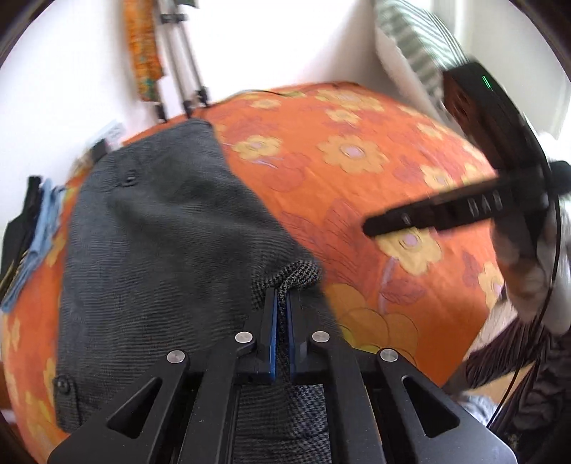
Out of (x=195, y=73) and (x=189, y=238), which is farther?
(x=195, y=73)

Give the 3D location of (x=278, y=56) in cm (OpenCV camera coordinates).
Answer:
(-0.7, -49.2, 44.8)

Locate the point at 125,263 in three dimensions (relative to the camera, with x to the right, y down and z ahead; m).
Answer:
(-0.150, 0.025, 0.173)

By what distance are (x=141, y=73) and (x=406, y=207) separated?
0.525m

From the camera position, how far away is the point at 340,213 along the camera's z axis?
226mm

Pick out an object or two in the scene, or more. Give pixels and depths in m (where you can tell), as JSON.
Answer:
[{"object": "orange flowered blanket", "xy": [357, 171], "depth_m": 0.267}, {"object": "grey glove", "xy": [535, 278]}, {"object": "grey pants", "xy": [161, 228], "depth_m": 0.179}]

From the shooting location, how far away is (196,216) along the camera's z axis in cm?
17.7

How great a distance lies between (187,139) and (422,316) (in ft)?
1.075

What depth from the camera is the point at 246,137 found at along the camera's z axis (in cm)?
33.3

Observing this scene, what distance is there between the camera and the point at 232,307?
12.9 centimetres

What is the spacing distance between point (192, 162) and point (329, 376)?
23.2 centimetres

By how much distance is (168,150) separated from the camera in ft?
0.795

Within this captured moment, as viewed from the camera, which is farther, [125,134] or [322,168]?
[125,134]

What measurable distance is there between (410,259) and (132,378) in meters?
0.264

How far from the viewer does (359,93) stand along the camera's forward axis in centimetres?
49.6

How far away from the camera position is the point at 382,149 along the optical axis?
301 millimetres

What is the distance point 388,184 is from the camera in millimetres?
250

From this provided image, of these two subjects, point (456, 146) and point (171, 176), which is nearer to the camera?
point (171, 176)
